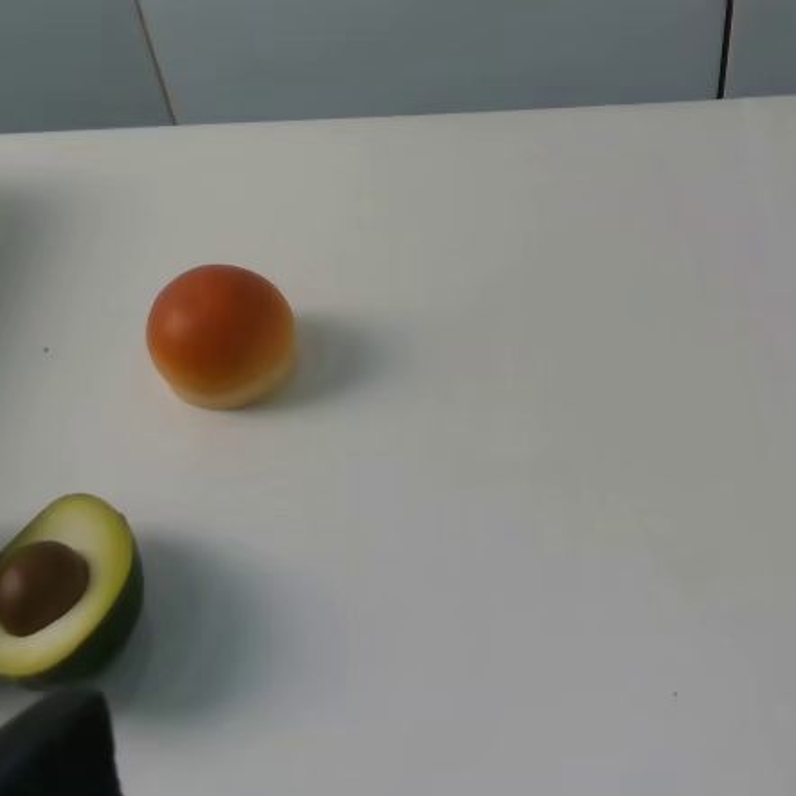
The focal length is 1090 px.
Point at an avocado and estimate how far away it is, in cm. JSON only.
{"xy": [105, 607], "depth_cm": 38.5}
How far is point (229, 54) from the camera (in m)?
0.711
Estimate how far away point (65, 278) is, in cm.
55.5
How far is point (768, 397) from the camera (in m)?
0.490
